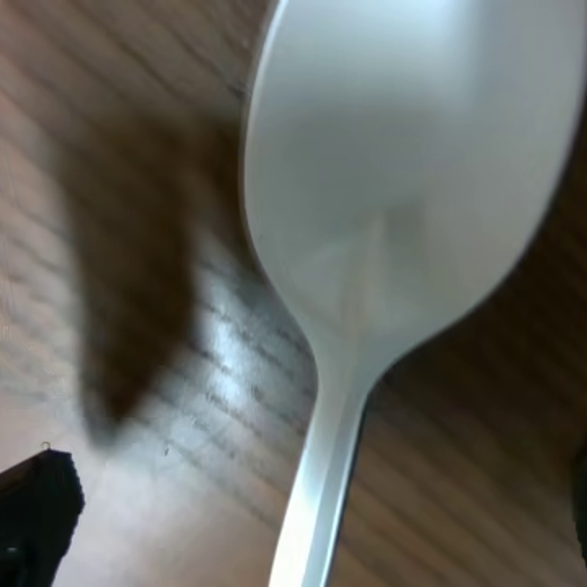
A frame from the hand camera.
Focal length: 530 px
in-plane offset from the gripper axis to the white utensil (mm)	right 13, then up 65
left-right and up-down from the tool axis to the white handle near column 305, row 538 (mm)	left 2, then down 21
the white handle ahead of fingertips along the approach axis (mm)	5
